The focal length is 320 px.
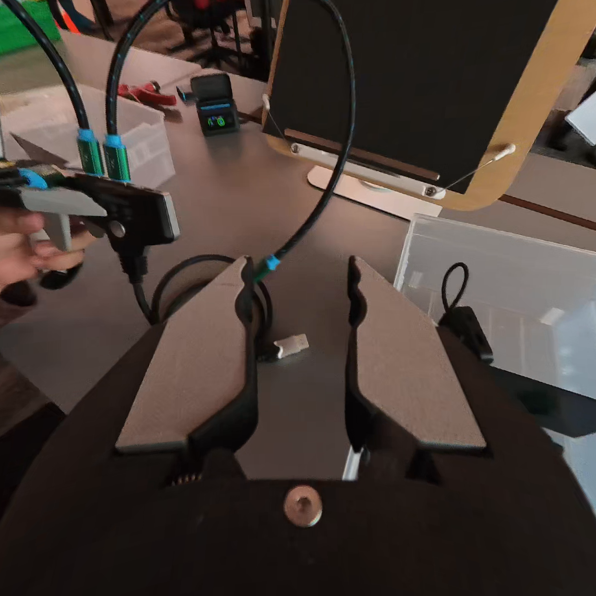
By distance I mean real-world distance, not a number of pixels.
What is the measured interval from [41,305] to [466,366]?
0.484 m

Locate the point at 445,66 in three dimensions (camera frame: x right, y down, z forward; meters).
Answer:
(0.162, -0.254, 0.337)

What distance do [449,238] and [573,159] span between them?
2.283 m

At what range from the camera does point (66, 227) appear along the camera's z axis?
0.890ft

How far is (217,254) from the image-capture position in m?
0.438

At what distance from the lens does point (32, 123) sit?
1.690 ft

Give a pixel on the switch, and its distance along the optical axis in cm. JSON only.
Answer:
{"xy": [145, 205], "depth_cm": 24.1}

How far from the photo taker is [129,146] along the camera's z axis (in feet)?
1.502

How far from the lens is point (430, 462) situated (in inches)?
2.41

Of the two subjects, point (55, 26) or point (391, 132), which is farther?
point (55, 26)

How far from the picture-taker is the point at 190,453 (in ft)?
0.209

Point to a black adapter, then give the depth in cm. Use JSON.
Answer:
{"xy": [463, 327], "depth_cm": 30.2}

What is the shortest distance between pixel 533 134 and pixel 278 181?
357mm

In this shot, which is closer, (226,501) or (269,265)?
(226,501)

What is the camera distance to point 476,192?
36.4cm

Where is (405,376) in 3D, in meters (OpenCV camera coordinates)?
(0.026, 0.019, 0.077)

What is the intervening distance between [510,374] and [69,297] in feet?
1.612

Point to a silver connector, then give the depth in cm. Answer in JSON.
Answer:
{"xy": [292, 346], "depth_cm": 35.0}

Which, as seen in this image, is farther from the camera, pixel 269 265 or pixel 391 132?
pixel 391 132

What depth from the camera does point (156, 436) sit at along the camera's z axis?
0.213 feet

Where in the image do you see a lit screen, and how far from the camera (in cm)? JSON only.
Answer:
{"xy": [218, 119], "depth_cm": 61.1}
